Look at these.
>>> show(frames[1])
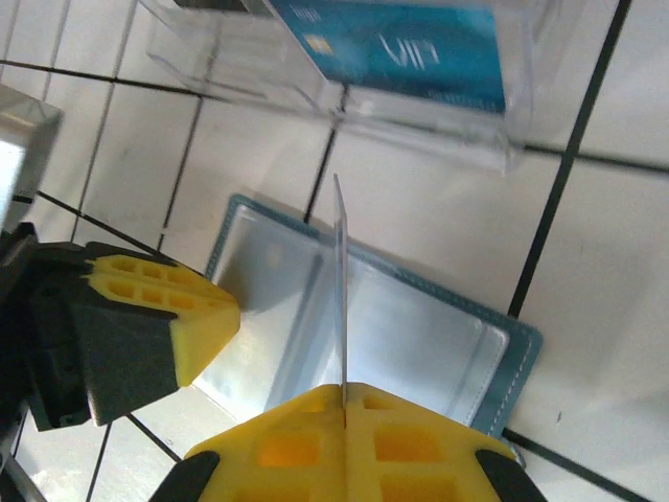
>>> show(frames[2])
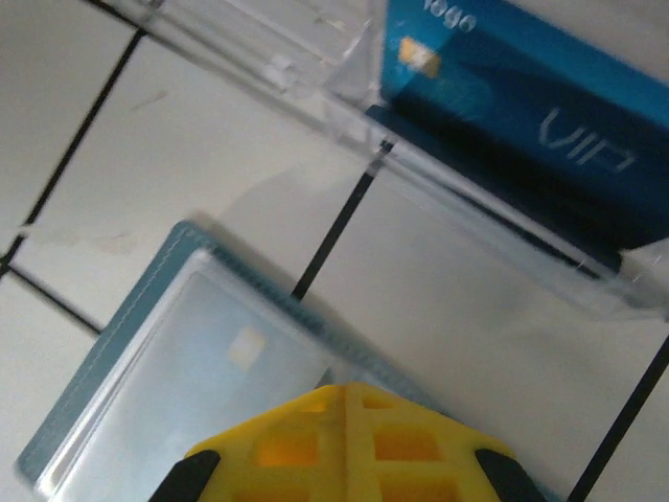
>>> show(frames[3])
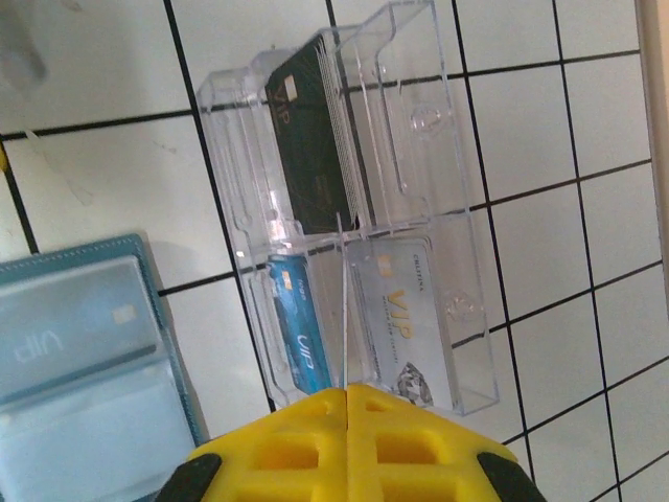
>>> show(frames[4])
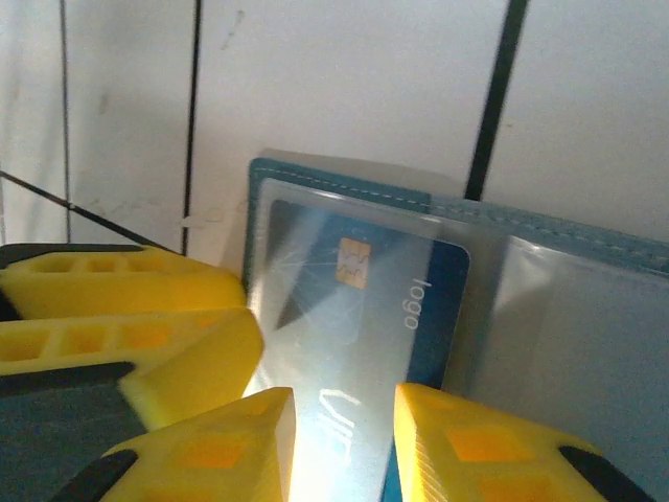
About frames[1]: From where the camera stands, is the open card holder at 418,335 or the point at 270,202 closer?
the open card holder at 418,335
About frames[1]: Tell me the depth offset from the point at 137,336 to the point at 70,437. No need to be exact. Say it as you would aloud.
thirteen centimetres
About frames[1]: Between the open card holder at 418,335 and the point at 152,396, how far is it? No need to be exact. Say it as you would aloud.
eleven centimetres
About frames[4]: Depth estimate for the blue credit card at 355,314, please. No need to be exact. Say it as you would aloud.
ten centimetres
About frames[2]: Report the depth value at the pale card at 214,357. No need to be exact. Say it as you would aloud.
thirteen centimetres
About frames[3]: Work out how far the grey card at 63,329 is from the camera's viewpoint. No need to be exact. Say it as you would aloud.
twenty-two centimetres
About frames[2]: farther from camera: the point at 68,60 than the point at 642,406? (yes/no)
yes
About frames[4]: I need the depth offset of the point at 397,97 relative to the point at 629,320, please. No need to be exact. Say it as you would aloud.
three centimetres
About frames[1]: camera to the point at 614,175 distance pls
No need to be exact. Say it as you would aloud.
fourteen centimetres
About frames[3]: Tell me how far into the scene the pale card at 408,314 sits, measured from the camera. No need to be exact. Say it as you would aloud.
twenty-two centimetres
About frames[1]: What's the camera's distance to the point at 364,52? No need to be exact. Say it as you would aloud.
fifteen centimetres
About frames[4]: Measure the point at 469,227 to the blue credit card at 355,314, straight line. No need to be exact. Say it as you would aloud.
three centimetres
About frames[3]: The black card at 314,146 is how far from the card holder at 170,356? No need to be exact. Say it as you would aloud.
fifteen centimetres
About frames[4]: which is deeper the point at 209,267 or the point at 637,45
the point at 209,267
